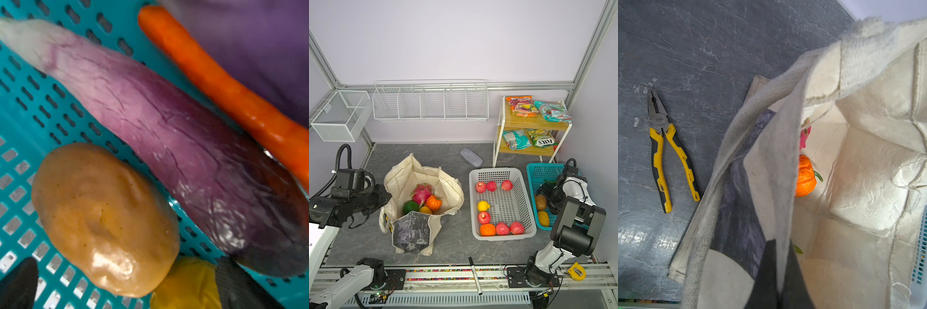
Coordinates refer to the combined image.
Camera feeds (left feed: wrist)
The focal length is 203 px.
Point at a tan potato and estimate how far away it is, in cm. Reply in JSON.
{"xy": [103, 220], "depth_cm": 9.1}
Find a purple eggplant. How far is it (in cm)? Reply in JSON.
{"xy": [163, 129], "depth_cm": 7.9}
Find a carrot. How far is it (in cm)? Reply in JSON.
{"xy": [273, 129], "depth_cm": 7.5}
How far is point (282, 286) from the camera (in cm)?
13.7
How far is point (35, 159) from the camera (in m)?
0.139
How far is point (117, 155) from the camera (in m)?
0.131
